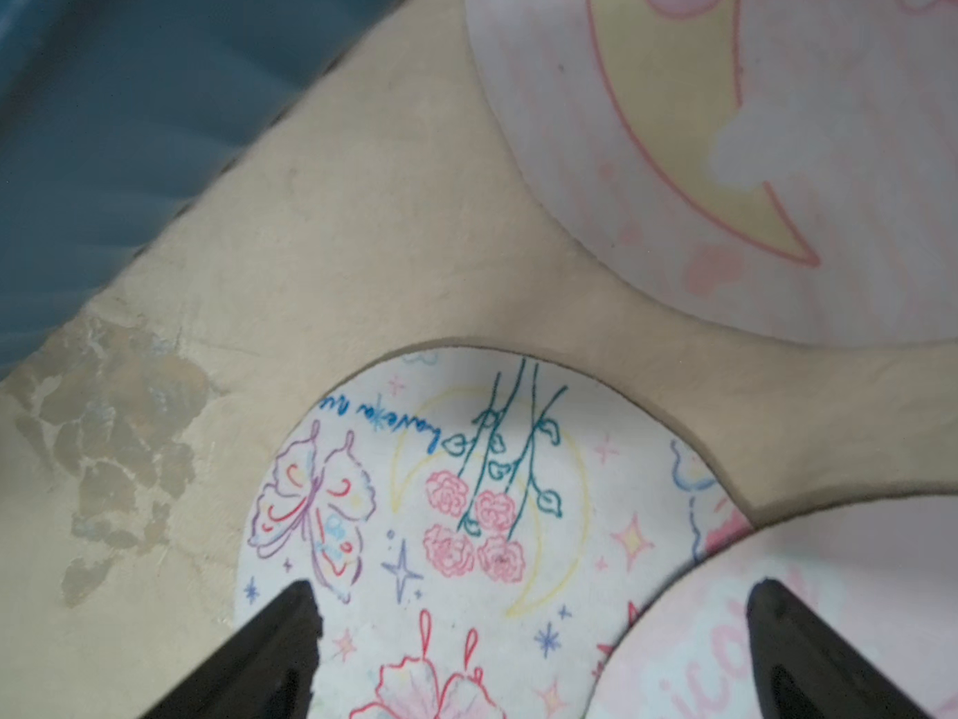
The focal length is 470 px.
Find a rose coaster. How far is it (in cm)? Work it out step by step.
Pixel: (484, 506)
Endpoints: (284, 443), (595, 680)
Span in the image = sqrt((595 - 284)**2 + (680 - 443)**2) = 391 px
Actual span ~ 11.2 cm
Depth = focal length * actual span / span in the image = 470 * 11.2 / 391 = 13.5 cm
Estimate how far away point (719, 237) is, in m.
0.109
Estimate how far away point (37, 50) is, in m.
0.074
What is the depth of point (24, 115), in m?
0.083
